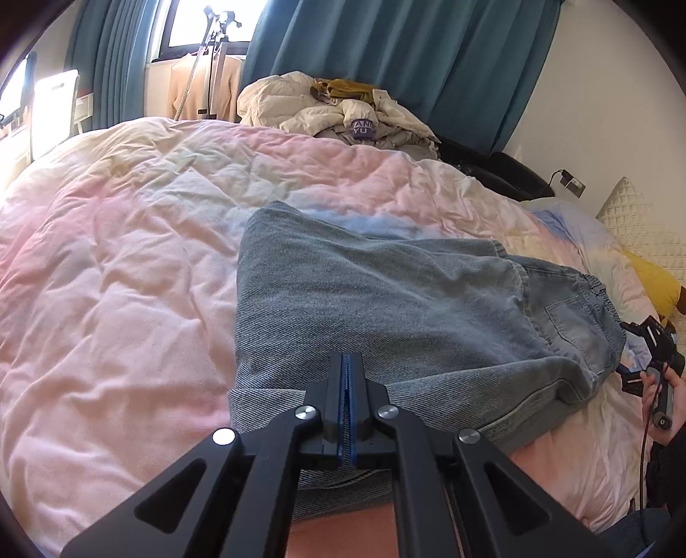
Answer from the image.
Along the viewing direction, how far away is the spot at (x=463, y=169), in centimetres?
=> About 94.3 cm.
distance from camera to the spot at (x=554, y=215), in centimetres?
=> About 72.2 cm.
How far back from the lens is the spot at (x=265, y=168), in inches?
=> Approximately 14.0 in.
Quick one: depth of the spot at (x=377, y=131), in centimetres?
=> Depth: 89.2 cm.
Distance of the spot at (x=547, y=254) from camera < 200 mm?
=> no
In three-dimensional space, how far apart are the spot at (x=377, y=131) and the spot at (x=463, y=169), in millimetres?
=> Roughly 396 mm.
